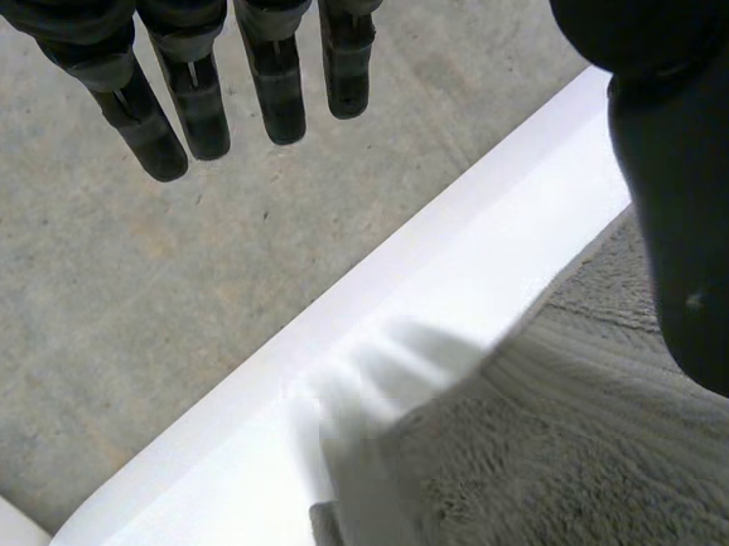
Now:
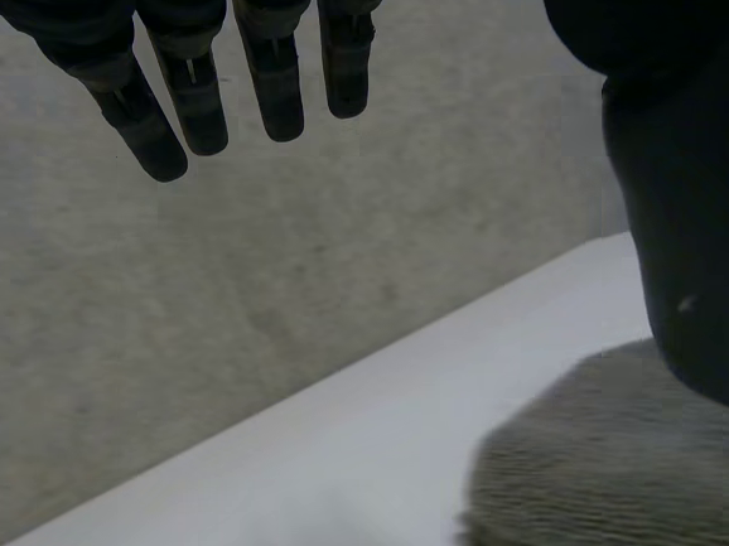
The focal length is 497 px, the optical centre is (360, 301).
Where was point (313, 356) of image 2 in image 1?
[495, 105]
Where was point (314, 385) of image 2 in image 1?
[506, 138]
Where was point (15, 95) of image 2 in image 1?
out of view
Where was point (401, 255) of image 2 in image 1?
out of view
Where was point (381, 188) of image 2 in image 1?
out of view
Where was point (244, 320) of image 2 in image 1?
[408, 76]
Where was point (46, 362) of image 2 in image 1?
[213, 168]
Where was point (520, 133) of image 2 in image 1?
out of view
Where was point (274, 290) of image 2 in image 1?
[433, 30]
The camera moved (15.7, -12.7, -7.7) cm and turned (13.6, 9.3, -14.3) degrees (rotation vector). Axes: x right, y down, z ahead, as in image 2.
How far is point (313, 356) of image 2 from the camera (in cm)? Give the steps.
Same point in image 1: (495, 105)
Lens distortion: small
Corrected for the turn = (495, 105) rotated by (-13.6, -9.3, 14.3) degrees = (433, 261)
Parallax in x = 433 - 313 = 120 px
Pixels from centre = 433 - 360 = 73 px
Depth = (focal length × move right - pixels from centre × move ahead) / parallax = (497 × 15.7 - 73 × (-7.7)) / 120 = (7802.9 - (-562.1)) / 120 = 8365 / 120 = 69.7 cm
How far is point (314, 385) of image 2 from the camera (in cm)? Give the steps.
Same point in image 1: (506, 138)
Lens distortion: small
Corrected for the turn = (506, 138) rotated by (-13.6, -9.3, 14.3) degrees = (437, 292)
Parallax in x = 437 - 314 = 123 px
Pixels from centre = 437 - 360 = 77 px
Depth = (focal length × move right - pixels from centre × move ahead) / parallax = (497 × 15.7 - 77 × (-7.7)) / 123 = (7802.9 - (-592.9)) / 123 = 8395.8 / 123 = 68.3 cm
